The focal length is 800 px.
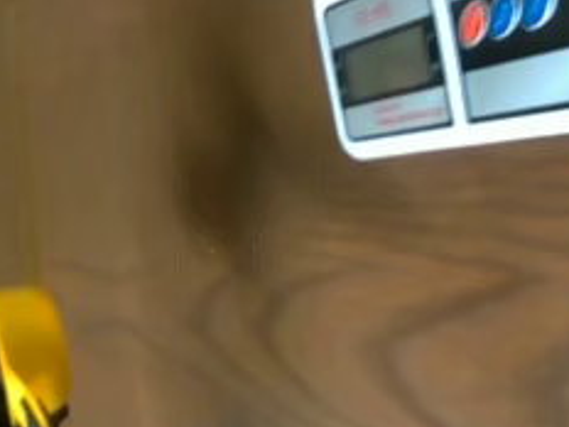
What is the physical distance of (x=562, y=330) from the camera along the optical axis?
0.828 ft

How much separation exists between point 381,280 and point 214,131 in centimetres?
18.1

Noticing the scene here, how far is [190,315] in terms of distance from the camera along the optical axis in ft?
1.769

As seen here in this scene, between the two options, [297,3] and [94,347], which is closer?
[297,3]

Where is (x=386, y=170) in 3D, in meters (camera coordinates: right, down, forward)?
(0.043, -0.018, 0.329)

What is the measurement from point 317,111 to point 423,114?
98 millimetres

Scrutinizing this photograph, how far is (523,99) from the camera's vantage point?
0.238 meters

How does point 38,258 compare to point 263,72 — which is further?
point 38,258

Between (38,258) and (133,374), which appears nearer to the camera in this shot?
(133,374)

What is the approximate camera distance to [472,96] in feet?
0.844

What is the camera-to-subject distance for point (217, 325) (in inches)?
19.77

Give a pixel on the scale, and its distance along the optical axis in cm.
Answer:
(501, 15), 23.9 cm

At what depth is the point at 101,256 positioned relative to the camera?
71.6cm

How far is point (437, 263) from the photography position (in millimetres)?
305

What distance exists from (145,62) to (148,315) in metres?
0.191

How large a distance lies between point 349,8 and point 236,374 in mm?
254

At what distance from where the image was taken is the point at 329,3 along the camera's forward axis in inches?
12.46

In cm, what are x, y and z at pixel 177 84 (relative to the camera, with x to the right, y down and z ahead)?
(-6.8, -8.3, 52.1)
